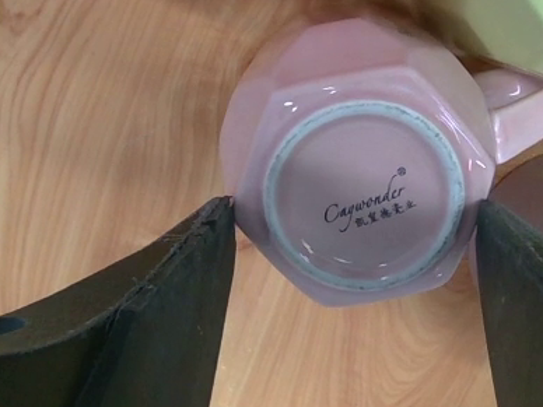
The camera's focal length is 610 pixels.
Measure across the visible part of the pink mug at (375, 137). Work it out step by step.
Real size: about 6.9 cm
Opposite edges: (276, 266), (444, 49)
Apparent size = sqrt((444 - 276)^2 + (266 - 49)^2) = 274 px
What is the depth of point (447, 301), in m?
0.273
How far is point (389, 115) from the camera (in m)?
0.137
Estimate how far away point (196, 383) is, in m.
0.111
